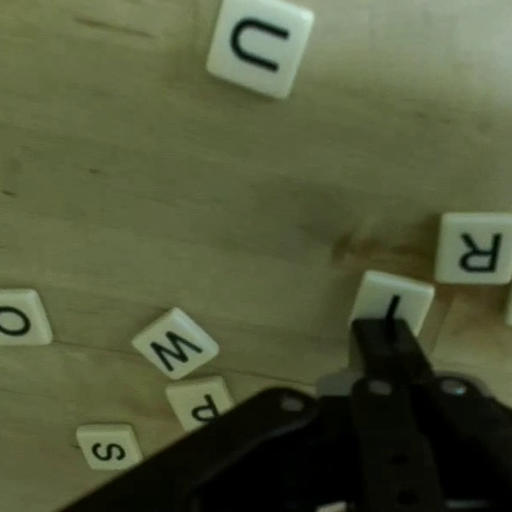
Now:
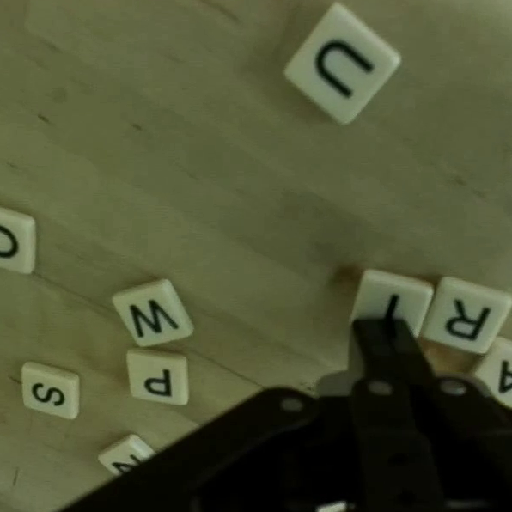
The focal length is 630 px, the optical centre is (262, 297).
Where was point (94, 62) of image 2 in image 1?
[32, 123]
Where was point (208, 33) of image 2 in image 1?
[123, 57]
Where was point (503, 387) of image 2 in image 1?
out of view
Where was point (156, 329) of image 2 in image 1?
[183, 358]
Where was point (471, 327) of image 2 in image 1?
[487, 259]
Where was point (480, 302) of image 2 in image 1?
[488, 230]
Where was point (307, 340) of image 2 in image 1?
[331, 324]
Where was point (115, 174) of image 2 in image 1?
[91, 223]
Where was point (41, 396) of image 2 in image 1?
[103, 455]
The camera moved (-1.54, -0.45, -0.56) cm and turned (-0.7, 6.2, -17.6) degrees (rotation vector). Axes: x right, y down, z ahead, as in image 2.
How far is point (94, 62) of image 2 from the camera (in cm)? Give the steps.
Match in image 1: (32, 123)
Lens distortion: small
Without the rotation = (32, 123) rotated by (0.7, -6.2, 17.6) degrees = (20, 32)
Parallax in x = 20 − 94 = -74 px
Pixels from centre = 20 − 262 = -242 px
Depth = (focal length × move right − pixels from centre × move ahead) ÷ parallax = (630 × (-1.54) − (-242) × (-0.56)) ÷ (-74) = (-970.2 − 135.52) ÷ (-74) = -1105.72 ÷ (-74) = 14.9 cm
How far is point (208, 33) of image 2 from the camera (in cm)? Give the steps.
Match in image 1: (123, 57)
Lens distortion: small
Without the rotation = (123, 57) rotated by (0.7, -6.2, 17.6) degrees = (133, 0)
Parallax in x = 133 − 208 = -75 px
Pixels from centre = 133 − 262 = -129 px
Depth = (focal length × move right − pixels from centre × move ahead) ÷ parallax = (630 × (-1.54) − (-129) × (-0.56)) ÷ (-75) = (-970.2 − 72.24) ÷ (-75) = -1042.44 ÷ (-75) = 13.9 cm
